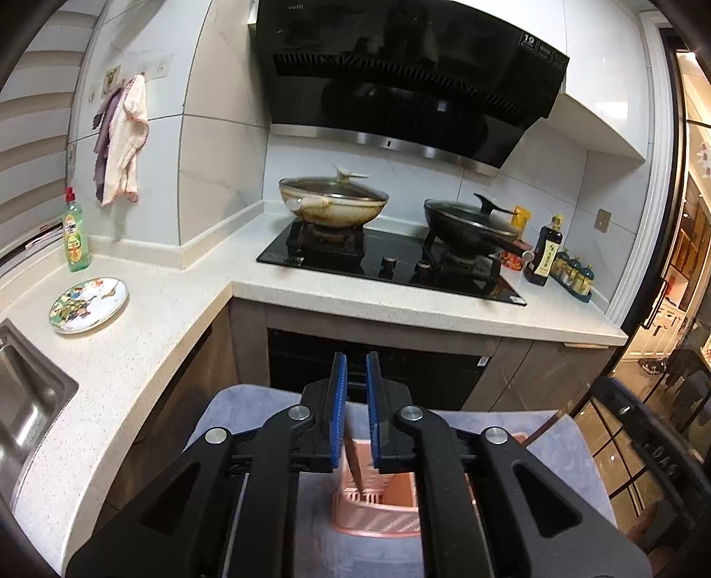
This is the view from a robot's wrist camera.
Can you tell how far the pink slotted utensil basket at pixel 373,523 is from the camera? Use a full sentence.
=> Judging by eye, the pink slotted utensil basket at pixel 373,523 is 19.4 cm from the camera.
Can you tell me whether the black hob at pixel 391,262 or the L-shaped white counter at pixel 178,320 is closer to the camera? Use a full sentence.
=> For the black hob at pixel 391,262 versus the L-shaped white counter at pixel 178,320, closer to the camera is the L-shaped white counter.
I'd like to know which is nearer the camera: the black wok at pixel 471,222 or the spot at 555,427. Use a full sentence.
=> Between the black wok at pixel 471,222 and the spot at 555,427, the one that comes first in depth is the spot at 555,427.
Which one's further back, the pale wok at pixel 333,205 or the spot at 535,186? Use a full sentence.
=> Of the pale wok at pixel 333,205 and the spot at 535,186, the more remote from the camera is the spot at 535,186.
